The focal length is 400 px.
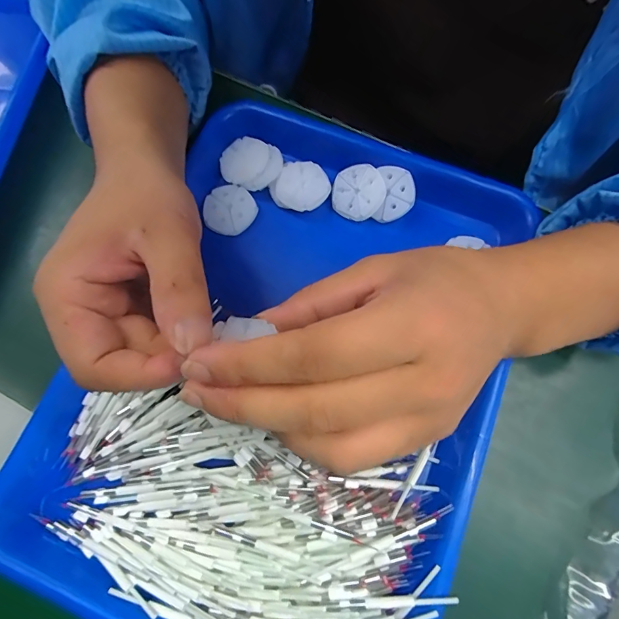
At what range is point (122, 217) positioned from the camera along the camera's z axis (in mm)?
181

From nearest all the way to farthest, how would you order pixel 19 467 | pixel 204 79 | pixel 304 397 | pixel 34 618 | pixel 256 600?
pixel 304 397 → pixel 256 600 → pixel 19 467 → pixel 204 79 → pixel 34 618

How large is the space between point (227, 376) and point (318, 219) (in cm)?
18.6

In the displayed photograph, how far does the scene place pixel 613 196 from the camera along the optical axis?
0.217 m

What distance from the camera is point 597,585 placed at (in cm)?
22.0

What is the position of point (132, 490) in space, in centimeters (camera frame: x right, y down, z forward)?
(-10.4, 10.7, 23.3)

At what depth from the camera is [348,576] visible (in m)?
0.206

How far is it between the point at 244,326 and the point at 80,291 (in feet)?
0.236

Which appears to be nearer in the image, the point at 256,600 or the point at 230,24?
the point at 256,600

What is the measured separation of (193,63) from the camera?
0.269 metres

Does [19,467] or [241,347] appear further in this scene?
[19,467]

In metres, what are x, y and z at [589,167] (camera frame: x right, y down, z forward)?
(0.196, -0.100, 0.278)

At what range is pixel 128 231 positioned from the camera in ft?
0.589

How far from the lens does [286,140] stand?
0.300 metres

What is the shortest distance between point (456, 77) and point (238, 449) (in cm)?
30.5

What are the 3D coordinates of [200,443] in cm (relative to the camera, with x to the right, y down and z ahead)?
(-6.4, 7.9, 23.3)

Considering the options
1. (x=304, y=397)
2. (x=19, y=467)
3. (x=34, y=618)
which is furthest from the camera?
(x=34, y=618)

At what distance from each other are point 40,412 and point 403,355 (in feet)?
0.716

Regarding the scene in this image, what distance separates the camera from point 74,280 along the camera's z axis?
0.561ft

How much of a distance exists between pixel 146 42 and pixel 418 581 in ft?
1.121

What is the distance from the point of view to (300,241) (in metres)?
0.304

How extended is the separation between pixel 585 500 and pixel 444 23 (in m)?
0.322
